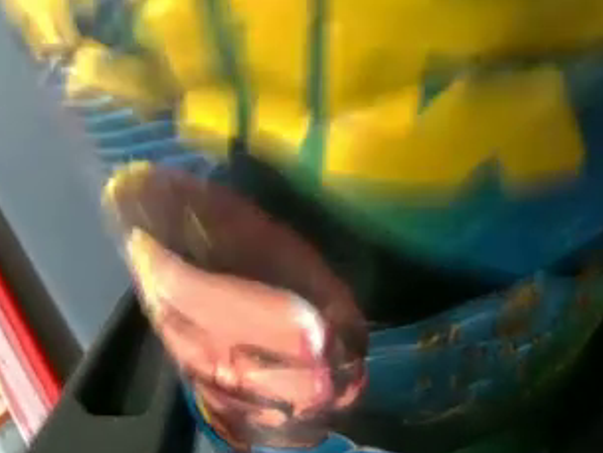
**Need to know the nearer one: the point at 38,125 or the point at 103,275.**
point at 103,275

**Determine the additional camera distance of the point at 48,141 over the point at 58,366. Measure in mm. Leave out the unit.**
37

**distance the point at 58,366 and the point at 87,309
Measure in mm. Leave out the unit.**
17

